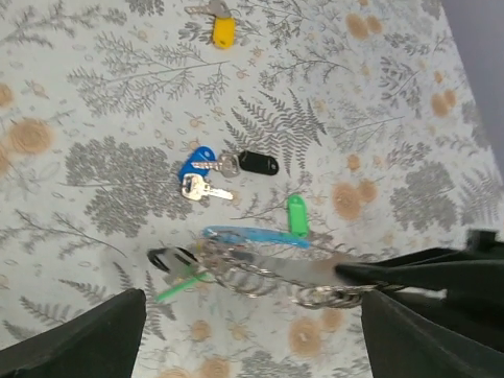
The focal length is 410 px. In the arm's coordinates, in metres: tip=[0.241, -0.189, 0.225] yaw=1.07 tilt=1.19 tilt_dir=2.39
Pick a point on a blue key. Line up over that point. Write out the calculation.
Blue key: pixel (204, 152)
Spot straight below the gripper: (116, 322)
Offset right in the picture: about 0.068 m
Offset up in the picture: about 0.164 m
Picture right, in the arm's axes = (cos(yaw), sin(yaw)) = (cos(1.07), sin(1.07)) = (0.480, 0.877)
Picture up, in the arm's axes = (-sin(yaw), cos(yaw)) = (-0.877, 0.480)
Move = offset right * picture right + offset up * picture up = 0.068 * (0.480, 0.877) + 0.164 * (-0.877, 0.480) = (-0.111, 0.138) m
Target = tip + move = (0.241, -0.189) + (-0.111, 0.138) = (0.130, -0.051) m
Length of the move = sqrt((-0.111)^2 + 0.138^2) = 0.177 m
Lined up already (within 0.02 m)? 0.177 >= 0.02, so no
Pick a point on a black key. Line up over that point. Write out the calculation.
Black key: pixel (250, 162)
Spot straight below the gripper: (116, 322)
Offset right in the picture: about 0.119 m
Offset up in the picture: about 0.166 m
Picture right, in the arm's axes = (cos(yaw), sin(yaw)) = (cos(1.07), sin(1.07)) = (0.480, 0.877)
Picture up, in the arm's axes = (-sin(yaw), cos(yaw)) = (-0.877, 0.480)
Move = offset right * picture right + offset up * picture up = 0.119 * (0.480, 0.877) + 0.166 * (-0.877, 0.480) = (-0.088, 0.184) m
Target = tip + move = (0.241, -0.189) + (-0.088, 0.184) = (0.153, -0.005) m
Length of the move = sqrt((-0.088)^2 + 0.184^2) = 0.204 m
Lined up already (within 0.02 m)? 0.204 >= 0.02, so no
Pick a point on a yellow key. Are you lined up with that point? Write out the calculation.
Yellow key: pixel (224, 26)
Spot straight below the gripper: (116, 322)
Offset right in the picture: about 0.083 m
Offset up in the picture: about 0.315 m
Picture right, in the arm's axes = (cos(yaw), sin(yaw)) = (cos(1.07), sin(1.07)) = (0.480, 0.877)
Picture up, in the arm's axes = (-sin(yaw), cos(yaw)) = (-0.877, 0.480)
Move = offset right * picture right + offset up * picture up = 0.083 * (0.480, 0.877) + 0.315 * (-0.877, 0.480) = (-0.236, 0.224) m
Target = tip + move = (0.241, -0.189) + (-0.236, 0.224) = (0.005, 0.035) m
Length of the move = sqrt((-0.236)^2 + 0.224^2) = 0.325 m
Lined up (within 0.02 m)? 0.325 >= 0.02, so no
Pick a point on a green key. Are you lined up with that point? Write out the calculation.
Green key: pixel (296, 210)
Spot straight below the gripper: (116, 322)
Offset right in the picture: about 0.177 m
Offset up in the picture: about 0.124 m
Picture right, in the arm's axes = (cos(yaw), sin(yaw)) = (cos(1.07), sin(1.07)) = (0.480, 0.877)
Picture up, in the arm's axes = (-sin(yaw), cos(yaw)) = (-0.877, 0.480)
Move = offset right * picture right + offset up * picture up = 0.177 * (0.480, 0.877) + 0.124 * (-0.877, 0.480) = (-0.024, 0.215) m
Target = tip + move = (0.241, -0.189) + (-0.024, 0.215) = (0.217, 0.026) m
Length of the move = sqrt((-0.024)^2 + 0.215^2) = 0.216 m
Lined up (within 0.02 m)? 0.216 >= 0.02, so no
